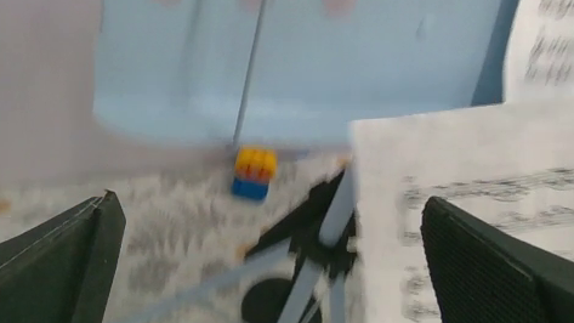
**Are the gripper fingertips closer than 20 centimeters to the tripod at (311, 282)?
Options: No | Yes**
No

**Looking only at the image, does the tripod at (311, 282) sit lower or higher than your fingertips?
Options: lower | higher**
lower

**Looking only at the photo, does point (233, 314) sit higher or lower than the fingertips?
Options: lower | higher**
lower

